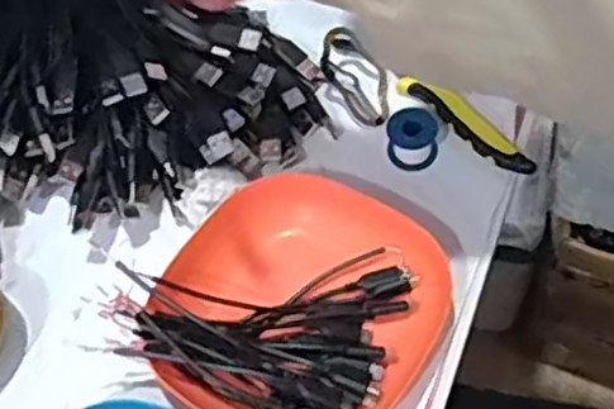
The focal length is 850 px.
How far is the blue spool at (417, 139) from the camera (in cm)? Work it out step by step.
Opposite edges: (414, 106), (414, 172)
Real size ≈ 3.9 cm
Size in pixels = 172 - 106 = 66 px
Depth = focal length × real size / size in pixels = 850 × 3.9 / 66 = 50.2 cm
